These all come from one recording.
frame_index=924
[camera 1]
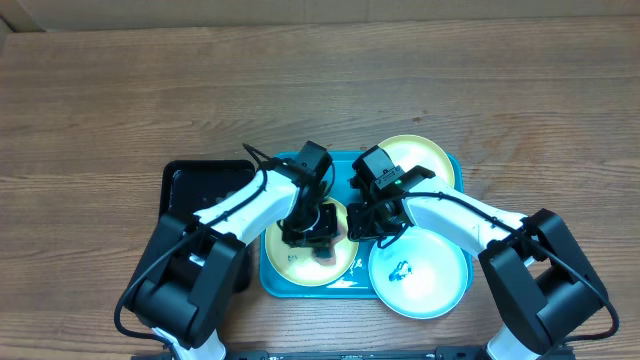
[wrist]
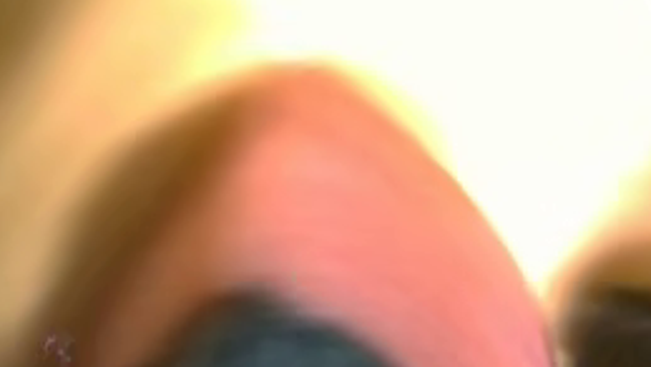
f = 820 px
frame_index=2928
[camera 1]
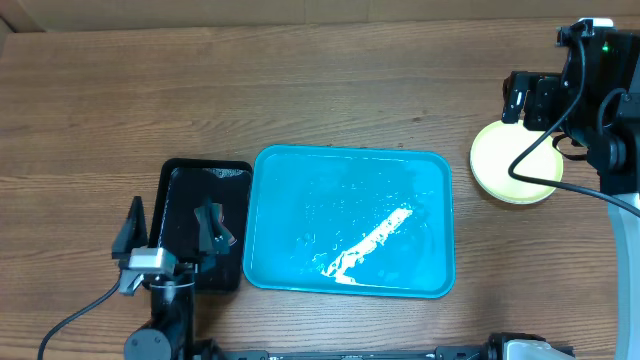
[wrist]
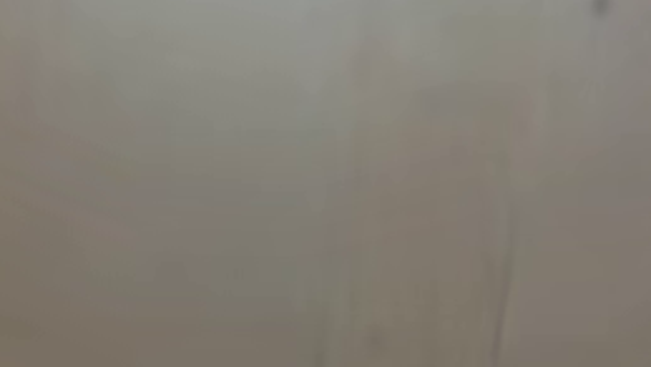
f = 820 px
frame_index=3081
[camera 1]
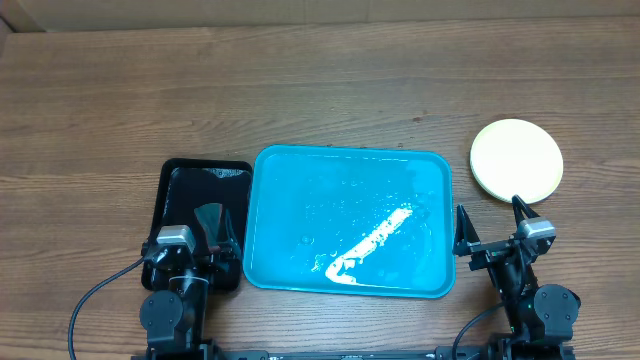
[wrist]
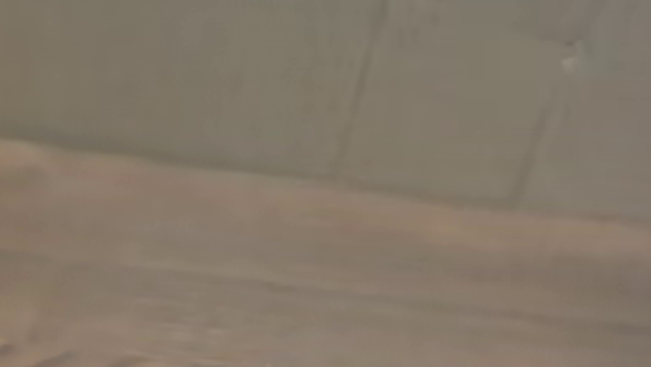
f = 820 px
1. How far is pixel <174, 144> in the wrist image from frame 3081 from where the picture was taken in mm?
626 mm
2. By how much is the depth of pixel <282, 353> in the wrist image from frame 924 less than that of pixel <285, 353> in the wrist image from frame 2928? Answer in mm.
566 mm
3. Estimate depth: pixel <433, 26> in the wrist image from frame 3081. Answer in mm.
628 mm
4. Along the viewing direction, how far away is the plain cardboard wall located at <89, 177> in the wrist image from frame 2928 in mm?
620 mm
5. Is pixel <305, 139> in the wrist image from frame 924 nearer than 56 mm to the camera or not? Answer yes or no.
no
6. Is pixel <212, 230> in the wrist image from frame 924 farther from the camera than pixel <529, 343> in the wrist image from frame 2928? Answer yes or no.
no
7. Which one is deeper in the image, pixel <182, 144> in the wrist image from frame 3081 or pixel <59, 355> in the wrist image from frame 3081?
pixel <182, 144> in the wrist image from frame 3081
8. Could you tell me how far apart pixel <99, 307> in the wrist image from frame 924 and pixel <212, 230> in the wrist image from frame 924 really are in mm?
15 mm
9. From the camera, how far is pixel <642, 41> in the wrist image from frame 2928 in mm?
731 mm
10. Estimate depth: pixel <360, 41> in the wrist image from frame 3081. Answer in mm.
622 mm
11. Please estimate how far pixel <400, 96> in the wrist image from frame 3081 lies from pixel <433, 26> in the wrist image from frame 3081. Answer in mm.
55 mm
